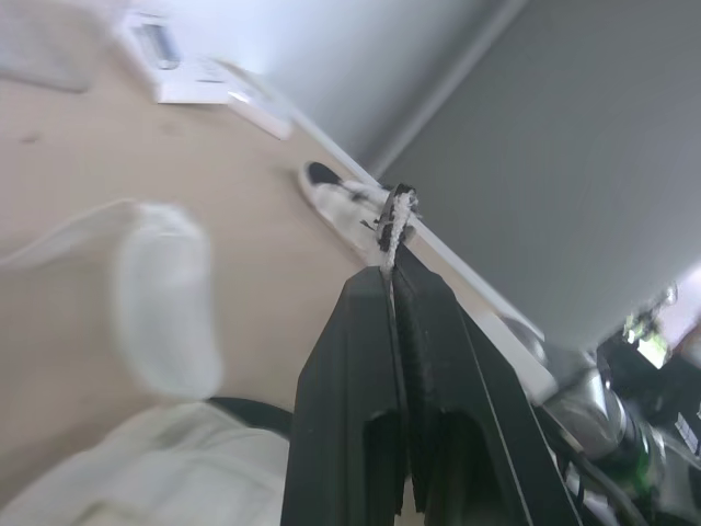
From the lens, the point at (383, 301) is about 2.9 inches away.
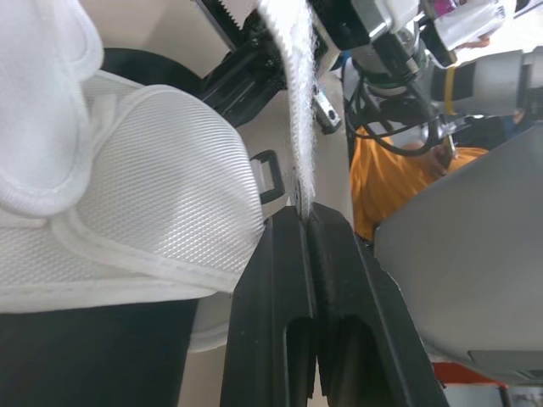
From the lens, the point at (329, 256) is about 2.6 inches away.
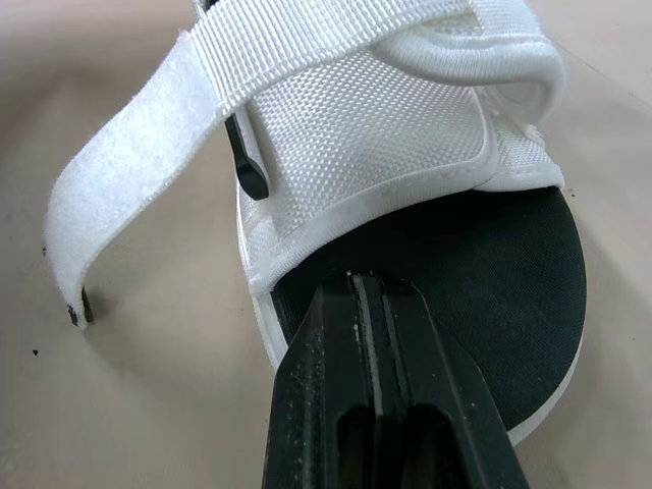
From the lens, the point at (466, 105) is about 4.3 inches away.
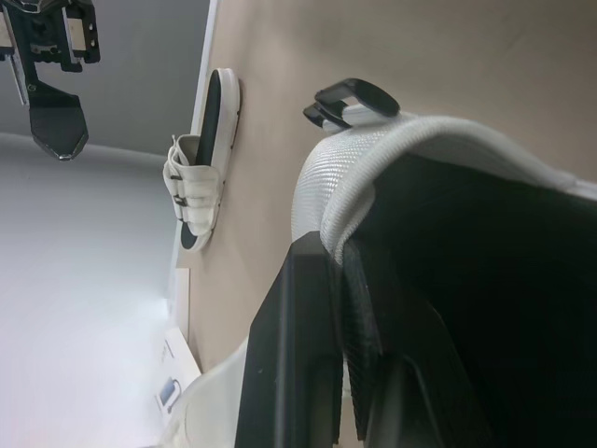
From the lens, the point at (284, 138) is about 12.0 inches away.
